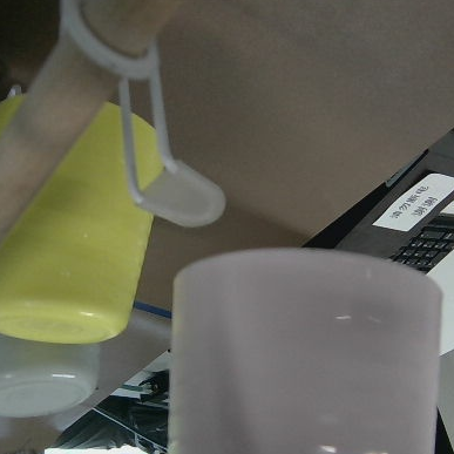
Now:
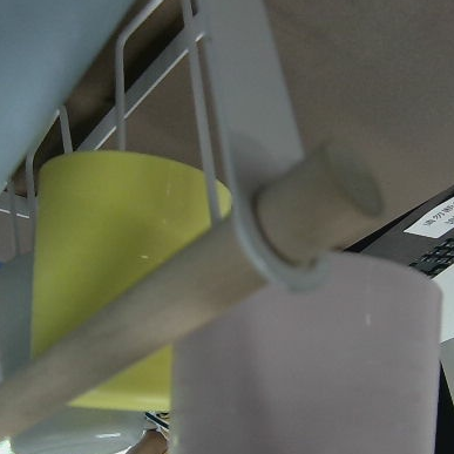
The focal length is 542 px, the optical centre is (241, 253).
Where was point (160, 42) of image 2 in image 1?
hidden
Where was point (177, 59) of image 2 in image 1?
hidden
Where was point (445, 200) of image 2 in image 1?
[407, 188]
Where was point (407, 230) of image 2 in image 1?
[376, 223]
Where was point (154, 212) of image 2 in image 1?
[81, 140]
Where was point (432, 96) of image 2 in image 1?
[367, 71]
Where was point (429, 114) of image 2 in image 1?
[368, 90]
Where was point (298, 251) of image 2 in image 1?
[122, 42]
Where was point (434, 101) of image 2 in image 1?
[370, 76]
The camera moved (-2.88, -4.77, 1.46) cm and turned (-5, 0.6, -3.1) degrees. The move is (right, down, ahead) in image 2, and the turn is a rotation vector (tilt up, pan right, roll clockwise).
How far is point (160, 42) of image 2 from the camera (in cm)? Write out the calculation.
Match in image 1: hidden, so can't triangulate
Depth by eye ~ 24.9 cm
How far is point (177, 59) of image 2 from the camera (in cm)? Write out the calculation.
Match in image 1: hidden, so can't triangulate
Depth by eye ~ 24.5 cm
